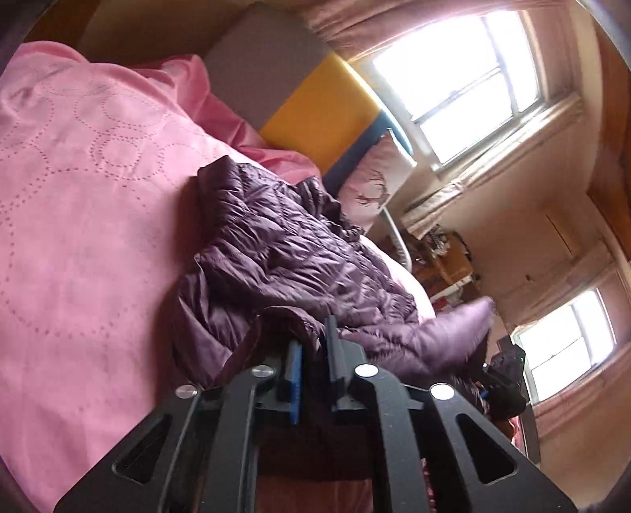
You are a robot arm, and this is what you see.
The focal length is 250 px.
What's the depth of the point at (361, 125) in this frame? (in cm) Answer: Roughly 98.1 centimetres from the viewpoint.
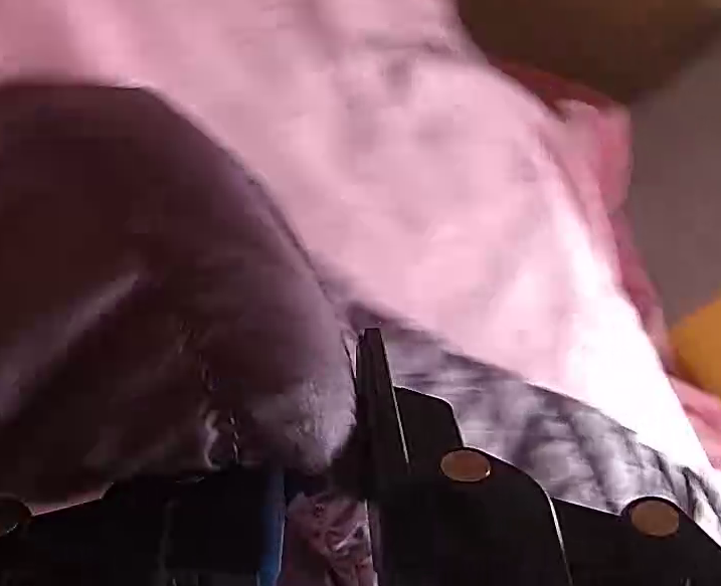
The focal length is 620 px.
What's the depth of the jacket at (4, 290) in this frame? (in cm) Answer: Roughly 13.1 centimetres from the viewpoint.
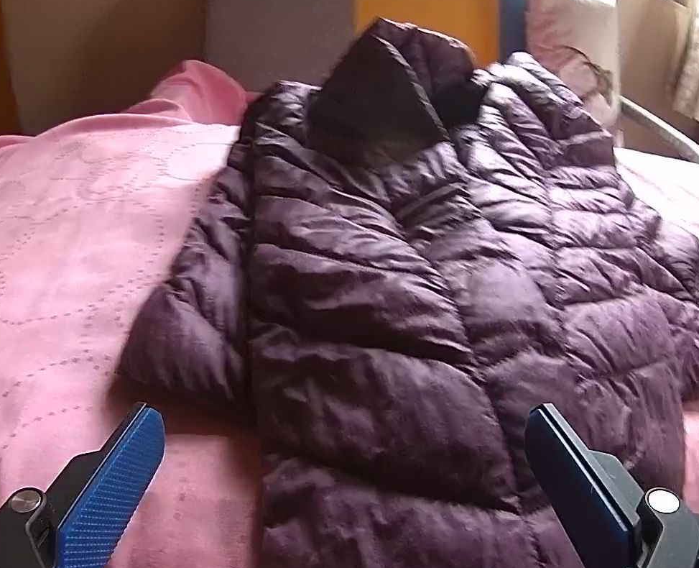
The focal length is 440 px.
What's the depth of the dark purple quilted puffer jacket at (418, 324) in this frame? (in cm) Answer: Roughly 19.5 centimetres from the viewpoint.
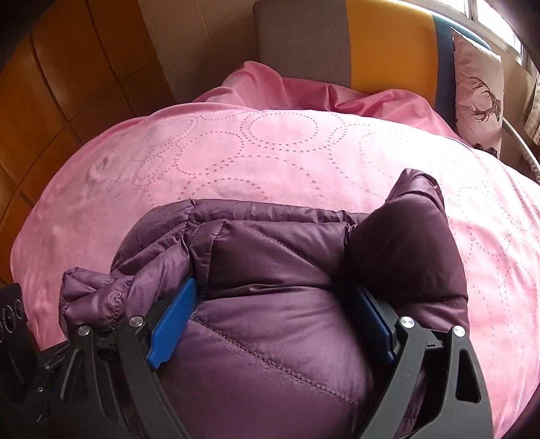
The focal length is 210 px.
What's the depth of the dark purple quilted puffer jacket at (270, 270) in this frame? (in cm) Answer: Roughly 10.8 centimetres from the viewpoint.
